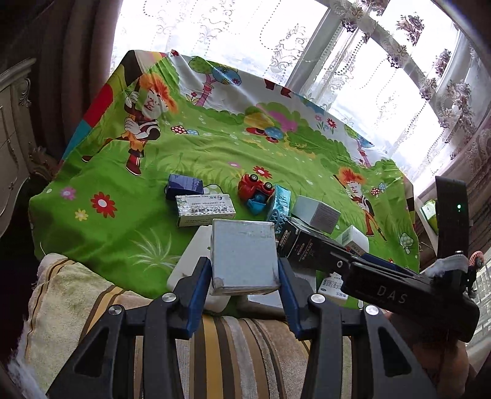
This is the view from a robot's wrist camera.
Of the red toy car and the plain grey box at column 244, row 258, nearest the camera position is the plain grey box.
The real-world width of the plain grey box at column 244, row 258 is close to four centimetres.
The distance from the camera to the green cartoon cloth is forty-two centimetres.
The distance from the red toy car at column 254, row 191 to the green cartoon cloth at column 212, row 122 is twenty-five centimetres.
